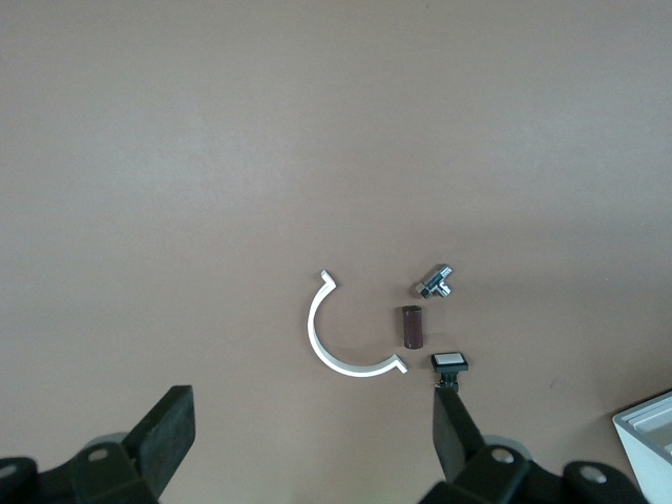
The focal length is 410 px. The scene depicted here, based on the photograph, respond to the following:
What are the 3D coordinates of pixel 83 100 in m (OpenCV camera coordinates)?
(-0.369, -0.225, 0.581)

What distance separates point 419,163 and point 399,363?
30.4 cm

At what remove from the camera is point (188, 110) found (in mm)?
584

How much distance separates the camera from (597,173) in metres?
0.600

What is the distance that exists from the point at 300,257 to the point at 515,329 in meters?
0.353

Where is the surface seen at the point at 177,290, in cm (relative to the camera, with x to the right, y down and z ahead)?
(-24.9, 5.2, 62.6)

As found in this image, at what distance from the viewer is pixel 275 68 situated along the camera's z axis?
1.888 ft

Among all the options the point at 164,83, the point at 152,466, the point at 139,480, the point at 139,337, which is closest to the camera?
the point at 139,480

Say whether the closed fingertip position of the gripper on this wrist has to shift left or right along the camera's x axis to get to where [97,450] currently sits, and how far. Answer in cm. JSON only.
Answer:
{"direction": "left", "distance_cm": 5.2}

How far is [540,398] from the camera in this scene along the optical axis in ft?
2.149

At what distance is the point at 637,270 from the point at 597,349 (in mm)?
137

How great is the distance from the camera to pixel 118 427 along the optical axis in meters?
0.660

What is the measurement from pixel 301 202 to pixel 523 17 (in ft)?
1.333

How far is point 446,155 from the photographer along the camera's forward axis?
595 millimetres

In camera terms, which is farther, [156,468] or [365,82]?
[365,82]

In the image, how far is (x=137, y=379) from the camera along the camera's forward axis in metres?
0.648

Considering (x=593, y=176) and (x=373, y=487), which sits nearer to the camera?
(x=593, y=176)

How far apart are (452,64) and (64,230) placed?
623 millimetres

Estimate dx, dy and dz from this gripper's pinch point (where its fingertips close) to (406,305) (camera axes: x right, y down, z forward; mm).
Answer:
(115, 13, 465)

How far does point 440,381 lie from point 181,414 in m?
0.562

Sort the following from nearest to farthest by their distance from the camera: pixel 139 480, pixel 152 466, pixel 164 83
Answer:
pixel 139 480, pixel 152 466, pixel 164 83

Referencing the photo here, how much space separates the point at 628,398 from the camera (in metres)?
0.656

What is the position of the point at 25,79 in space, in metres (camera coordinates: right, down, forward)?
(-0.448, -0.253, 0.577)

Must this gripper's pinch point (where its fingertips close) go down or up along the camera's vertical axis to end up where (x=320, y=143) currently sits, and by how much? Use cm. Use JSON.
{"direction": "up", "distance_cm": 22.7}

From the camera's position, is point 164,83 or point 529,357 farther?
point 529,357

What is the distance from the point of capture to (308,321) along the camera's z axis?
0.631m

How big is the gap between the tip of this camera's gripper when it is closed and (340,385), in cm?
50.7
